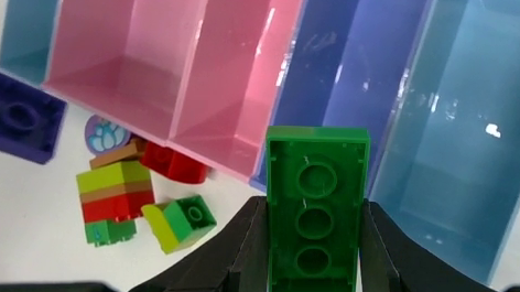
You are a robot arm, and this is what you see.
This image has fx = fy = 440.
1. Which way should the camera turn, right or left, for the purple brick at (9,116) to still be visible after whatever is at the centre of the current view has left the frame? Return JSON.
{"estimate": "left"}
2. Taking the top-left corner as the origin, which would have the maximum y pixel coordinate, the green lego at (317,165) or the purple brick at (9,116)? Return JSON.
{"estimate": "the green lego"}
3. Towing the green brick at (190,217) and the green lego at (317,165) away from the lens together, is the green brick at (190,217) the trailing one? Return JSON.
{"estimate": "no"}
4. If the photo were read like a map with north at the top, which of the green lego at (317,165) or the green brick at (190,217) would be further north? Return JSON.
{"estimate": "the green lego"}
